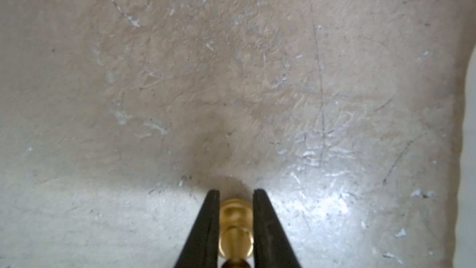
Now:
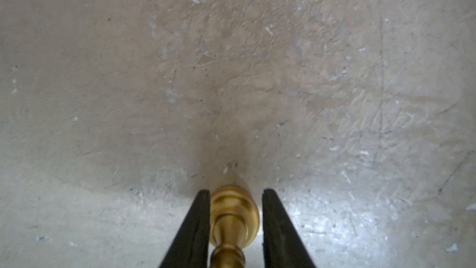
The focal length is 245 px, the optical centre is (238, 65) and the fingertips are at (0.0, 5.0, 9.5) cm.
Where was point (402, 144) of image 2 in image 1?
[345, 141]
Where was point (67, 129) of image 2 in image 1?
[23, 160]
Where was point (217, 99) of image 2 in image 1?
[166, 116]
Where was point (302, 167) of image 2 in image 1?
[253, 172]
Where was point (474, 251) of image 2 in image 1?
[421, 233]
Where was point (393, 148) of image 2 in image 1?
[337, 146]
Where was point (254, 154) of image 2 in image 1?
[207, 165]
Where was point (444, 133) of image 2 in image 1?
[384, 127]
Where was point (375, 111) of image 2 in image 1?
[317, 112]
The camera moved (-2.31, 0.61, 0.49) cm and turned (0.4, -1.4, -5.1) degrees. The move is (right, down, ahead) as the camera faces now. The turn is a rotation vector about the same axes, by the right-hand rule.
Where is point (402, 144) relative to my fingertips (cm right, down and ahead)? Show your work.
Same point in image 1: (345, 141)
Lens distortion: small
With the camera's turn undone = (345, 141) rotated by (-0.4, 1.4, 5.1) degrees = (345, 153)
Disparity in x = 345 - 402 = -57 px
Pixels from centre = 345 - 238 = 107 px
Depth = (focal length · move right - pixels from centre · move ahead) / disparity = (245 · (-2.31) - 107 · 0.49) / (-57) = (-565.95 - 52.43) / (-57) = -618.38 / (-57) = 10.8 cm
Right of the camera ≈ 7.2 cm
Down from the camera ≈ 3.2 cm
From the fingertips = (right, down, depth) - fingertips = (7.2, 3.2, 10.8) - (0.0, 5.0, 9.5) = (7.2, -1.8, 1.3) cm
Between the fingers? no
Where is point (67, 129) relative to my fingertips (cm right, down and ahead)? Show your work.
Same point in image 1: (23, 160)
Lens distortion: small
With the camera's turn undone = (23, 160) rotated by (-0.4, 1.4, 5.1) degrees = (25, 141)
Disparity in x = 25 - 67 = -42 px
Pixels from centre = 25 - 238 = -213 px
Depth = (focal length · move right - pixels from centre · move ahead) / disparity = (245 · (-2.31) - (-213) · 0.49) / (-42) = (-565.95 - (-104.37)) / (-42) = -461.58 / (-42) = 11.0 cm
Right of the camera ≈ -7.7 cm
Down from the camera ≈ 2.7 cm
From the fingertips = (right, down, depth) - fingertips = (-7.7, 2.7, 11.0) - (0.0, 5.0, 9.5) = (-7.7, -2.3, 1.5) cm
Between the fingers? no
